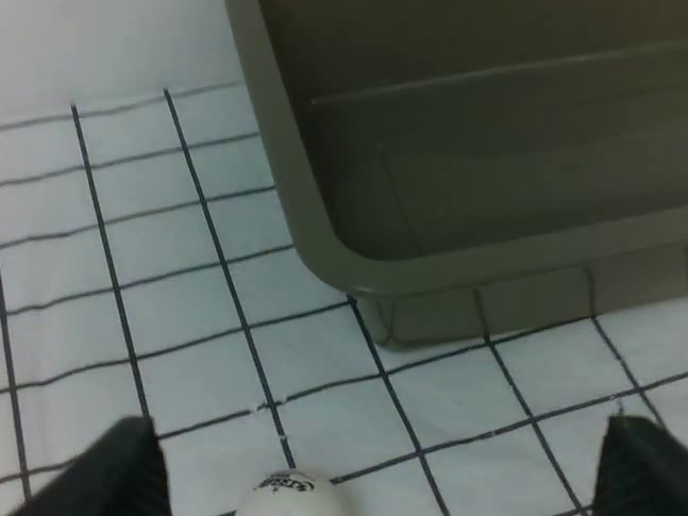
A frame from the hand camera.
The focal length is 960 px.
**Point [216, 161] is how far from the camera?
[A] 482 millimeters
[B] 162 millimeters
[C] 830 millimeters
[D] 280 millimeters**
A

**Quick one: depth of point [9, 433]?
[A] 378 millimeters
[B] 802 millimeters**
A

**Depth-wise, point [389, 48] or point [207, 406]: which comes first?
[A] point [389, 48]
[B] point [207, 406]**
B

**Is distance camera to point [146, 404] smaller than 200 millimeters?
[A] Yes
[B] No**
B

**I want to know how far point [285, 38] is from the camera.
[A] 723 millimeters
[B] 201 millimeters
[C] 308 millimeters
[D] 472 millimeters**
D

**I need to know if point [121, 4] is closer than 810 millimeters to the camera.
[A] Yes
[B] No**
A

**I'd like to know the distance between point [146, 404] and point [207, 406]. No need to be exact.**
25 millimeters

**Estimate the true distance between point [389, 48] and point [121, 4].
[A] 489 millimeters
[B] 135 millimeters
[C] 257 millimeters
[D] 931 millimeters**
B

